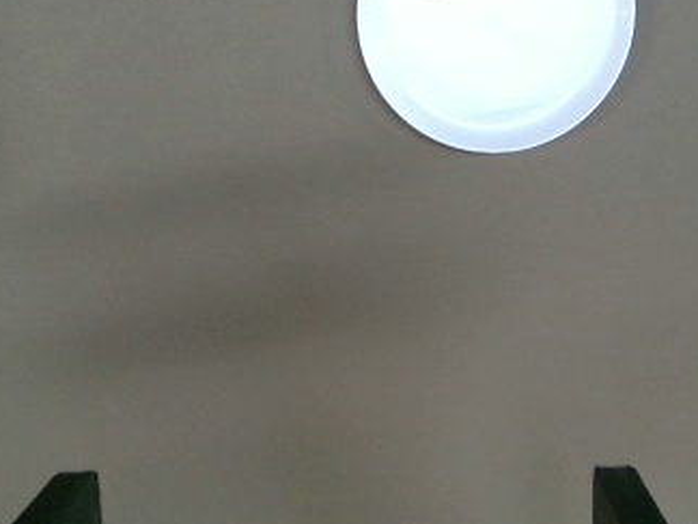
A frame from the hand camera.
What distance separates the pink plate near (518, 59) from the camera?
55.5 cm
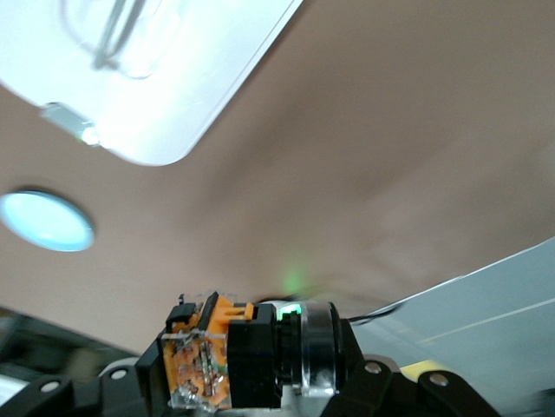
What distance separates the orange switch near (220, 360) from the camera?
12.1 cm
